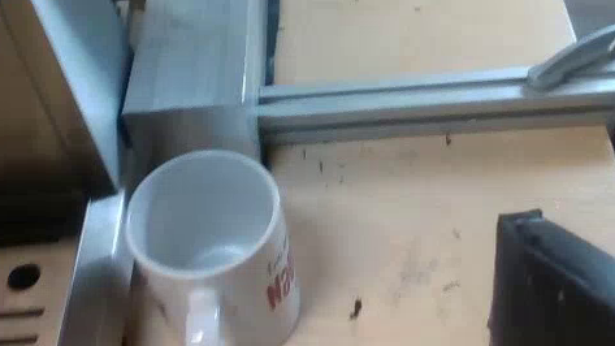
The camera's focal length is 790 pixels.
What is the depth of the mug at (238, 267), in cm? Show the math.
Actual size ≈ 7.4 cm
Opposite edges: (158, 303), (289, 245)
Apparent size = √((289 − 158)² + (303 − 245)²) = 143 px
Depth = focal length × actual size ÷ apparent size = 790 × 7.4 ÷ 143 = 40.9 cm
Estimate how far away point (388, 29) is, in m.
0.622
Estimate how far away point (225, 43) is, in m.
0.521
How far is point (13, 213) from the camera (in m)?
0.477
